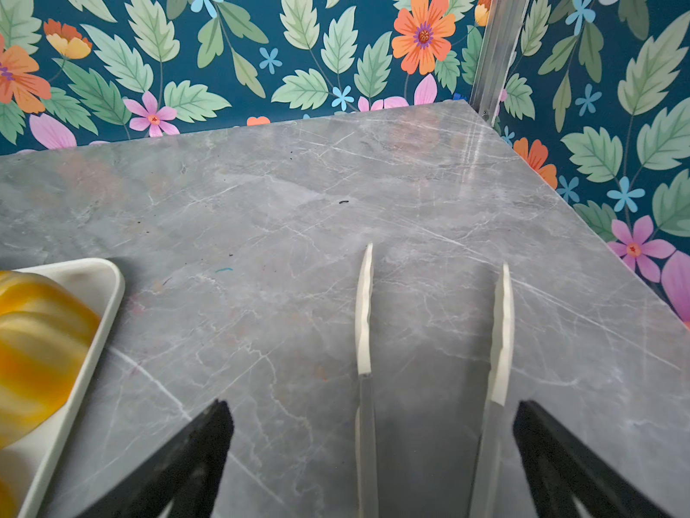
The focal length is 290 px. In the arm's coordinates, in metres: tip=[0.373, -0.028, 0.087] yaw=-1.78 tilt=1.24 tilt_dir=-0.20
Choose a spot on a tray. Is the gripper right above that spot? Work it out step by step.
Tray: pixel (37, 454)
Where the gripper would land: (373, 465)
Error right in the image ~ -0.174 m
Error up in the image ~ 0.006 m
Image right, in the arm's axes = (cos(yaw), sin(yaw)) = (cos(-1.78), sin(-1.78)) = (-0.208, -0.978)
Image up, in the arm's axes = (-sin(yaw), cos(yaw)) = (0.978, -0.208)
Move = error right * image right + error up * image up = -0.174 * (-0.208, -0.978) + 0.006 * (0.978, -0.208) = (0.042, 0.169) m
Target = tip + move = (0.373, -0.028) + (0.042, 0.169) = (0.415, 0.141) m
Distance to move = sqrt(0.042**2 + 0.169**2) = 0.174 m
Lined up (within 0.02 m)? 0.174 >= 0.02, so no
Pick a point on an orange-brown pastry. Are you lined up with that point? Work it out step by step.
Orange-brown pastry: pixel (40, 320)
Where the gripper would land: (373, 465)
Error right in the image ~ -0.178 m
Error up in the image ~ 0.055 m
Image right, in the arm's axes = (cos(yaw), sin(yaw)) = (cos(-1.78), sin(-1.78)) = (-0.208, -0.978)
Image up, in the arm's axes = (-sin(yaw), cos(yaw)) = (0.978, -0.208)
Move = error right * image right + error up * image up = -0.178 * (-0.208, -0.978) + 0.055 * (0.978, -0.208) = (0.091, 0.163) m
Target = tip + move = (0.373, -0.028) + (0.091, 0.163) = (0.464, 0.135) m
Distance to move = sqrt(0.091**2 + 0.163**2) = 0.187 m
Lined up (within 0.02 m)? 0.187 >= 0.02, so no
